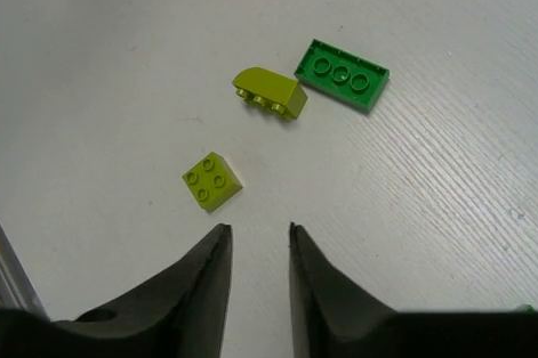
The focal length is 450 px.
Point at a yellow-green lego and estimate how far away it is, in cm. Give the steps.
Pixel: (274, 92)
Endpoints: (236, 76), (304, 106)
Apparent span = sqrt((304 - 236)^2 + (106 - 76)^2) = 74 px
Real span ≈ 5.5 cm
Distance from the camera = focal length * real span / apparent span = 450 * 5.5 / 74 = 33.4 cm
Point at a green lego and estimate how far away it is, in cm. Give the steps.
Pixel: (338, 73)
Endpoints: (332, 95), (351, 55)
Apparent span = sqrt((351 - 332)^2 + (95 - 55)^2) = 44 px
Real span ≈ 3.4 cm
Distance from the camera = focal length * real span / apparent span = 450 * 3.4 / 44 = 34.8 cm
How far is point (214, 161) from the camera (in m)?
0.336
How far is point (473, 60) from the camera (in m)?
0.312
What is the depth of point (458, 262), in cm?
29.2
